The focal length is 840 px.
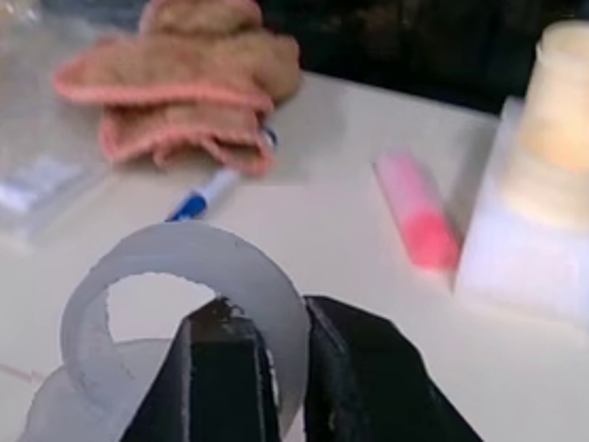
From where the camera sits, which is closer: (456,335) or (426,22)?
(456,335)

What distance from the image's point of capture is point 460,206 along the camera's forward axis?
0.54m

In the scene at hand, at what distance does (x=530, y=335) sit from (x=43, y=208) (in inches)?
11.08

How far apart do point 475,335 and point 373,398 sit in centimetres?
38.8

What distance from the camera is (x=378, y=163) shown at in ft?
1.88

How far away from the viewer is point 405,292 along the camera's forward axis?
0.47 metres

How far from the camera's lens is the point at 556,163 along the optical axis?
1.483ft

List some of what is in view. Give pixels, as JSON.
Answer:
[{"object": "plunger", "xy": [174, 305]}]

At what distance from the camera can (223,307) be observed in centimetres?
8.9

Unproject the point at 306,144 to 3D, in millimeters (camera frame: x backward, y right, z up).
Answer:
(-593, 6, 52)

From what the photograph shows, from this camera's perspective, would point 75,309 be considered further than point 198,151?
No

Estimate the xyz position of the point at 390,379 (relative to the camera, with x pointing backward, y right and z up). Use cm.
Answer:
(-7.8, 0.9, -1.4)

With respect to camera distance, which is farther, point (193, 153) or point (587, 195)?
point (193, 153)

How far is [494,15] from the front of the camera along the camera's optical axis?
105.4 cm

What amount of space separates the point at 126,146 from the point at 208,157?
0.195 feet

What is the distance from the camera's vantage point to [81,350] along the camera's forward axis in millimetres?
113

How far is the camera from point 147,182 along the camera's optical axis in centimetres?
53.1

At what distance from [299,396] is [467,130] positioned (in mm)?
555
